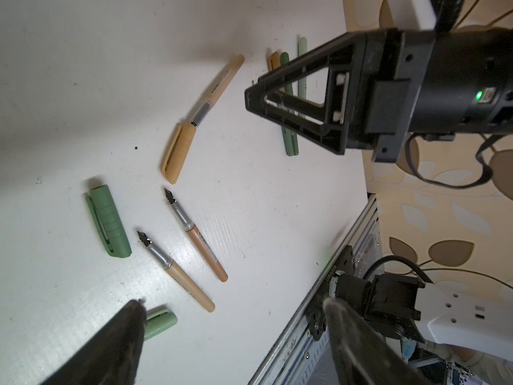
Along the viewing direction, how far away is the green cap @ (100, 201), in inches?
Answer: 6.6
Planning a pinch grasp: is the green cap @ (100, 201) narrower than the 1.6 inches finger gap?
Answer: yes
What's the overall length of the green cap @ (100, 201), in inches?
Answer: 2.2
